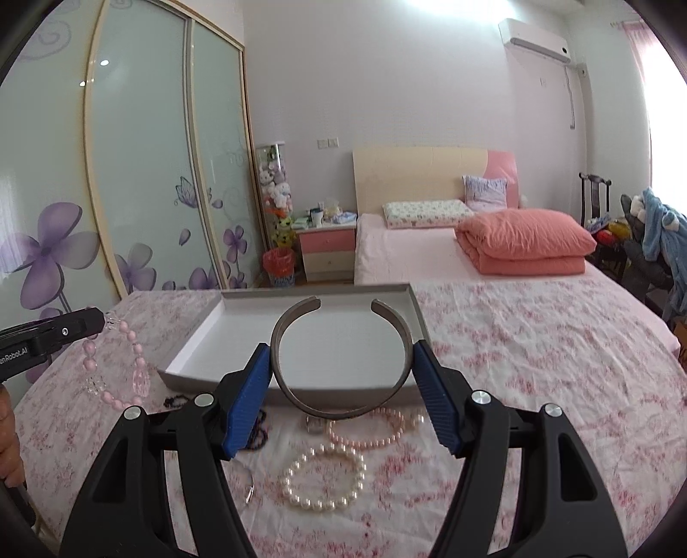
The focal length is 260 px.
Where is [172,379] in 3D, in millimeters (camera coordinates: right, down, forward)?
(-203, 120, 251)

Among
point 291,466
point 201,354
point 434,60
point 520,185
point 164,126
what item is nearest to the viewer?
point 291,466

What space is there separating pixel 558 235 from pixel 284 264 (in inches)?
72.40

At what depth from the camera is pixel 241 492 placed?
158mm

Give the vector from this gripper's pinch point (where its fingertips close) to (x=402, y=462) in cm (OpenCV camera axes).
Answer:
(5.0, 11.9, 5.2)

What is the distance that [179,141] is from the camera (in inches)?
45.81

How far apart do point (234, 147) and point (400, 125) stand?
1.365 meters

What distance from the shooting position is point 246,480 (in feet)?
0.557

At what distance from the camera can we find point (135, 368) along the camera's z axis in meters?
0.298

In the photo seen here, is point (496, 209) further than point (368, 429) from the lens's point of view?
Yes

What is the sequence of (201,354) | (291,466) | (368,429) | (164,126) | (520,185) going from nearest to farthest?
(291,466), (368,429), (201,354), (164,126), (520,185)

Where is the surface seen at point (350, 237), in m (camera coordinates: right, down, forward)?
(0.054, -0.314, 1.990)

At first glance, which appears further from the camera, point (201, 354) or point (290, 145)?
point (290, 145)

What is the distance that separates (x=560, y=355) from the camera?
0.247m

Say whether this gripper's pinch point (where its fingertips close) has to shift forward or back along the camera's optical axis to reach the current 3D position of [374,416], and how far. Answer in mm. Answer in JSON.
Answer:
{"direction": "forward", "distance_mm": 102}

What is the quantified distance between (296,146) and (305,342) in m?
2.135

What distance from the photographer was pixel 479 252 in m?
1.166

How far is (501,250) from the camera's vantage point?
100.1cm

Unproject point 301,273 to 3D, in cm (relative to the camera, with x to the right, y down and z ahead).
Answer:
(-35.4, -4.3, 225.4)

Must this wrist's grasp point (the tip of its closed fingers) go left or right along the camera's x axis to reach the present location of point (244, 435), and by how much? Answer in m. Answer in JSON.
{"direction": "left", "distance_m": 0.034}

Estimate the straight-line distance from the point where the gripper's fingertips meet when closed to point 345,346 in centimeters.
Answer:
20.8

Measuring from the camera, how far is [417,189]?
2053mm

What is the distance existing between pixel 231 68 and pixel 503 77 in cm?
241.2

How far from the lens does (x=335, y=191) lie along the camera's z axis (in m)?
2.207

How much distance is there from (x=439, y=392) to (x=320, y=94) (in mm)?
2388

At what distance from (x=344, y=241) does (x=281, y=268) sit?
1.766 feet
